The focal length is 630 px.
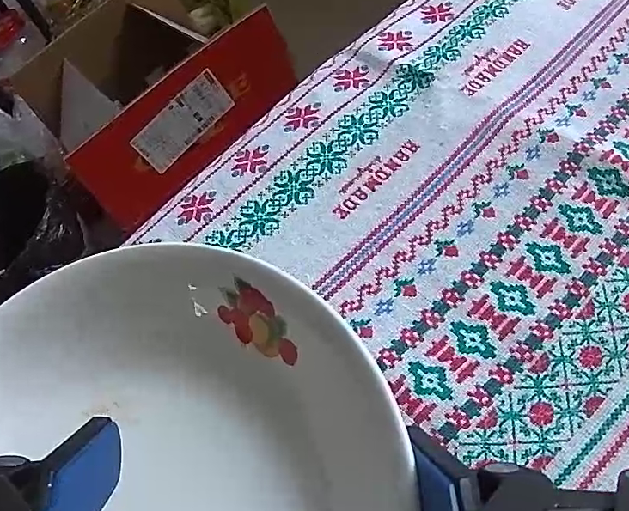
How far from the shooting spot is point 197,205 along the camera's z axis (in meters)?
0.252

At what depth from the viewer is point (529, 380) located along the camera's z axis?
17.1 centimetres

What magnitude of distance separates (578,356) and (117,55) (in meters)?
0.947

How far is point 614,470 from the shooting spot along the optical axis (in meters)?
0.148

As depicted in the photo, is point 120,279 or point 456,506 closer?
point 456,506

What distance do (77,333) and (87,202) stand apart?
71.7cm

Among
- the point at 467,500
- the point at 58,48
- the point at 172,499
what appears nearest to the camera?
the point at 467,500

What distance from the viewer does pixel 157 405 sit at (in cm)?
17.1

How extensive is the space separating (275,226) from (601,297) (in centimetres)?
11.6

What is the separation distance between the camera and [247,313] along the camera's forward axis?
0.166 m

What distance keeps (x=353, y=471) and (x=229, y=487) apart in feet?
0.120

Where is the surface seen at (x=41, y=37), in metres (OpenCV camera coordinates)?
(-0.578, -0.480, 1.239)

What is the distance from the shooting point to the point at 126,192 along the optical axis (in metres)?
0.770

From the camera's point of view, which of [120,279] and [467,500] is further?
[120,279]

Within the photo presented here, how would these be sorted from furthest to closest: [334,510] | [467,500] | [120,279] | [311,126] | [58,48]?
1. [58,48]
2. [311,126]
3. [120,279]
4. [334,510]
5. [467,500]

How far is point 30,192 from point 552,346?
2.849ft

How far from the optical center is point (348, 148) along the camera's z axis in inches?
9.66

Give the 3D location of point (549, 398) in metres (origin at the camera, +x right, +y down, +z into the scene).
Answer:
(0.066, 0.039, 0.166)

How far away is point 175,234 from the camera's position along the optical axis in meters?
0.248

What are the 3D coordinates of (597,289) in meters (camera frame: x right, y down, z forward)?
(0.085, 0.009, 0.179)

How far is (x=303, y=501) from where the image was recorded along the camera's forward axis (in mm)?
142

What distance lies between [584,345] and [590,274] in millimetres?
24

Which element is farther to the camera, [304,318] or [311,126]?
[311,126]
